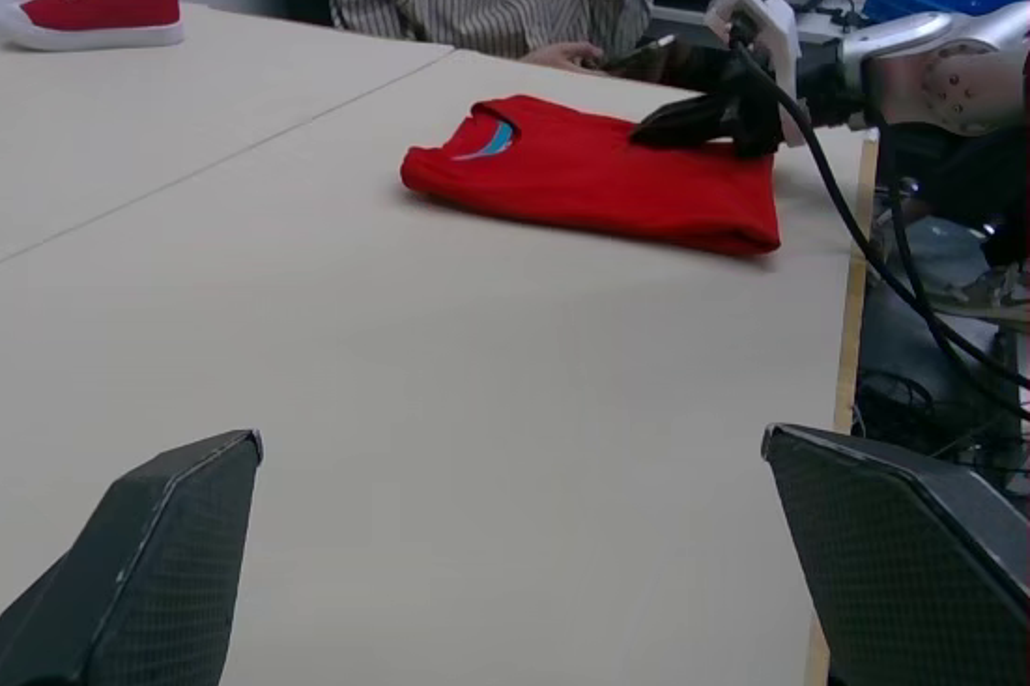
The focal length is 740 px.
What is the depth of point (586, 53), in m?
1.019
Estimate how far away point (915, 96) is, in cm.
44.1
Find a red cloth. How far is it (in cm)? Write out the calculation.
Position in the image: (529, 159)
Edges: (445, 145), (772, 199)
Apparent size = √((772 - 445)² + (199 - 145)²) = 331 px
Physical size ≈ 20.9 cm
Depth = focal length × physical size / apparent size = 740 × 20.9 / 331 = 46.7 cm
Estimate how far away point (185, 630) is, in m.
0.072
